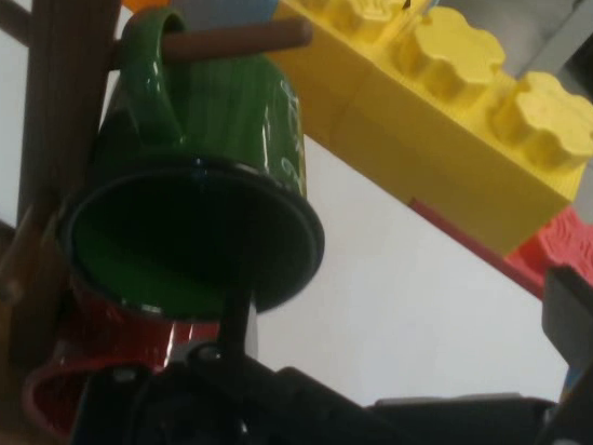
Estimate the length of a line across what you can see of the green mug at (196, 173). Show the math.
Real size ≈ 7.8 cm
Endpoints: (98, 141), (313, 212)
Size in the image = √((313 - 98)² + (212 - 141)²) = 226 px
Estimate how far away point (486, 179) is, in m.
0.882
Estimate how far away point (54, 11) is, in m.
0.179
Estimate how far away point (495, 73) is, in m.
0.869
